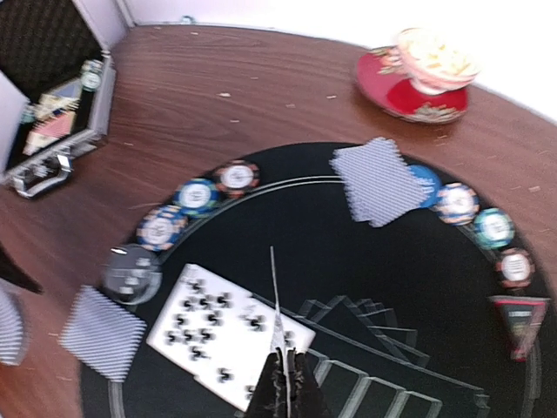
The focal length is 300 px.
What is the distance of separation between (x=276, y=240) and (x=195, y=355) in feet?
0.409

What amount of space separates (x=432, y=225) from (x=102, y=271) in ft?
1.104

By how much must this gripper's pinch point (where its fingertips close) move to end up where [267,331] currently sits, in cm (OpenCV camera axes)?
(-1.4, 4.7, 13.4)

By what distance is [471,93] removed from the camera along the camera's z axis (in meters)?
0.341

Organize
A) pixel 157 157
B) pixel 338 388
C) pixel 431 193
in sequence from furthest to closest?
pixel 157 157, pixel 431 193, pixel 338 388

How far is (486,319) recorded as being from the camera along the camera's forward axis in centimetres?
21.0

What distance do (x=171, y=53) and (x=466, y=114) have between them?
0.467 meters

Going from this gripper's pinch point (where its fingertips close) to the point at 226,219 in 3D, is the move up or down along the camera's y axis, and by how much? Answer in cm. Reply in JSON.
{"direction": "up", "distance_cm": 4.3}

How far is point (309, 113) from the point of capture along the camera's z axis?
0.336 metres

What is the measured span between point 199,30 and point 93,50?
0.661ft

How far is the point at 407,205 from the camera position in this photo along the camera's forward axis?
0.860ft

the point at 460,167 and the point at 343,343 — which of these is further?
the point at 460,167

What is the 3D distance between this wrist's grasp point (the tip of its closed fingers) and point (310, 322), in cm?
14.3

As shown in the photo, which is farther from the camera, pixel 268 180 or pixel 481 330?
pixel 268 180

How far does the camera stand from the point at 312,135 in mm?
321

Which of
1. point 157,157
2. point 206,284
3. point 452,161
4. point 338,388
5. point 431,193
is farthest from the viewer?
point 157,157

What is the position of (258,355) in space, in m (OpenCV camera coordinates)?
(-0.019, 0.120, 0.217)

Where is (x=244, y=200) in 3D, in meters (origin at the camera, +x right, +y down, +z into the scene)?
(-0.038, -0.006, 0.286)

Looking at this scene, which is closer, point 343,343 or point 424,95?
point 343,343

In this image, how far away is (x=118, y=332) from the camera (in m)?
0.231

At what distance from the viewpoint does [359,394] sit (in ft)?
0.646

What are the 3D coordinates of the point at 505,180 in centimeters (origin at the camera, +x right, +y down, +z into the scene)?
(25.7, -3.0, 27.4)

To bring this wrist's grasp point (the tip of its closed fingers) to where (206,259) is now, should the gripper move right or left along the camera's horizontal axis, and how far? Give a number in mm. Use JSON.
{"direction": "left", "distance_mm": 71}

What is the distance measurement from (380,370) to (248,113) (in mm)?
307

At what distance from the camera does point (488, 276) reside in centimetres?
22.7

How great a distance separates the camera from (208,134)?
0.335 m

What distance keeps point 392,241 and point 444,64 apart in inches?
10.41
